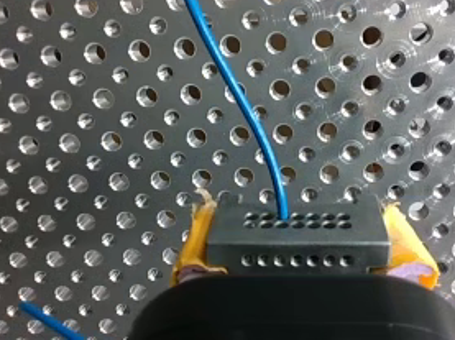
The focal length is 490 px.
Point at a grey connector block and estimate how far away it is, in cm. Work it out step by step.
Pixel: (332, 238)
Edge pixels: (209, 234), (386, 234)
Apparent span = 386 − 209 = 177 px
True span ≈ 4.4 cm
Depth = focal length × true span / apparent span = 490 × 4.4 / 177 = 12.2 cm
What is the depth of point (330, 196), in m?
0.231
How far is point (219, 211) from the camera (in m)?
0.132
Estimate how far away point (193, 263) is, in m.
0.121
